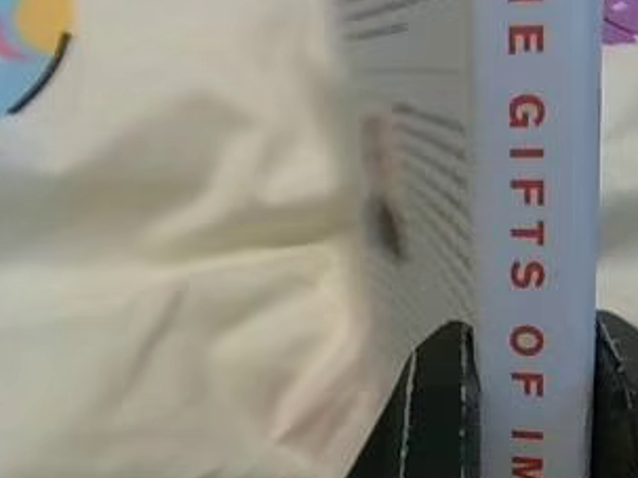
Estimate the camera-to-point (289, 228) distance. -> 27.5 cm
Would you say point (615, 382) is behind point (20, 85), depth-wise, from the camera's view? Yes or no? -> No
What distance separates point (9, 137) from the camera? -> 25.0 cm
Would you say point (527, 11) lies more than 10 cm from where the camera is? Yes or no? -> No
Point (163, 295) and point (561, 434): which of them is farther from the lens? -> Point (163, 295)
